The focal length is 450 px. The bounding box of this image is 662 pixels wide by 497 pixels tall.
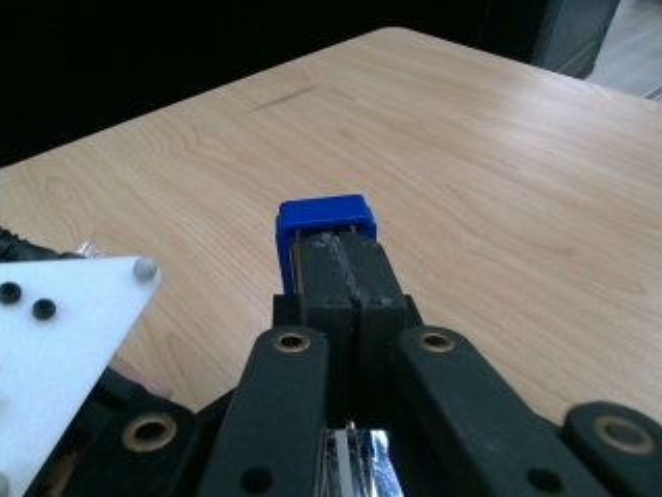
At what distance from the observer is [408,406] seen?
71 mm

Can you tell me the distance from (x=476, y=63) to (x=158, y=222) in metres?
0.39

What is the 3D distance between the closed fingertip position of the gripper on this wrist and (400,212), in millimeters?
218

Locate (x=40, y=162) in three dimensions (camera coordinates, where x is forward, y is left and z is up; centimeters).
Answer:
(37.9, 25.7, 7.6)

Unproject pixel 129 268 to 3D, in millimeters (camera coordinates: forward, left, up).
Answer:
(103, 48, -5)

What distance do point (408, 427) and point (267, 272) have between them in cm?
21.7

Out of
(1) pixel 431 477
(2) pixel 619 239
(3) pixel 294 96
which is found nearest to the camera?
(1) pixel 431 477

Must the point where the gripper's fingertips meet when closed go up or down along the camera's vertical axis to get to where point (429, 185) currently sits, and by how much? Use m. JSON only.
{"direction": "up", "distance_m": 0.054}

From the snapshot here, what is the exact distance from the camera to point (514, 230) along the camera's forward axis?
12.12 inches

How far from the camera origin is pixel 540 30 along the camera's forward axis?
132.1cm

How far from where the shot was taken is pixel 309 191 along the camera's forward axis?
34.2cm

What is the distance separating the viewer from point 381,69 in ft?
1.66

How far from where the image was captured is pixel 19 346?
7.9cm

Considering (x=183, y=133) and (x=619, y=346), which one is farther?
(x=183, y=133)

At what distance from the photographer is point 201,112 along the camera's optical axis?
439 millimetres

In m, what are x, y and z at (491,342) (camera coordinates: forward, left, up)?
(0.244, -0.084, -0.050)

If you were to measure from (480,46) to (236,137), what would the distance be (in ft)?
4.01

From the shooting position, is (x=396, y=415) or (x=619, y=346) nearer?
(x=396, y=415)

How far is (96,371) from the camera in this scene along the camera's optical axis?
86mm

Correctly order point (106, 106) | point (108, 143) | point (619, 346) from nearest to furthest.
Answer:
point (619, 346) → point (108, 143) → point (106, 106)

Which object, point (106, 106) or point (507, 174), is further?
point (106, 106)

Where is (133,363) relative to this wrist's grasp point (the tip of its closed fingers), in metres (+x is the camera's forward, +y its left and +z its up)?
(0.121, 0.107, -0.055)

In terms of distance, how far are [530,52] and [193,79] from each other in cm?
104.7

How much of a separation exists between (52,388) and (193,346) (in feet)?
0.55

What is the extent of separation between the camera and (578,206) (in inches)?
12.84

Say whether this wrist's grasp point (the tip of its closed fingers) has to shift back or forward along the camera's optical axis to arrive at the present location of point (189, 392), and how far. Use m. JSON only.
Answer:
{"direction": "forward", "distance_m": 0.109}

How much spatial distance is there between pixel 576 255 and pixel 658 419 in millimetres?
107
